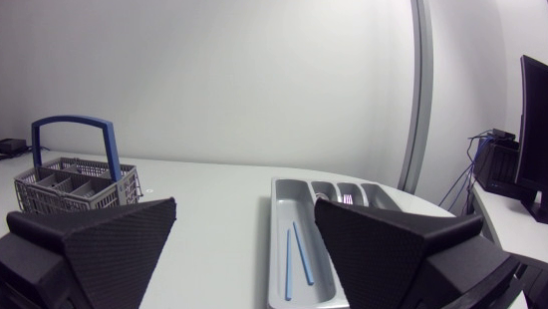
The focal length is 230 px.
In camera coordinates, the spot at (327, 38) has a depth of 73.4 cm.
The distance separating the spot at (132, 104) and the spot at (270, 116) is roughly 51.6 cm.
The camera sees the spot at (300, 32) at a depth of 71.7 cm.
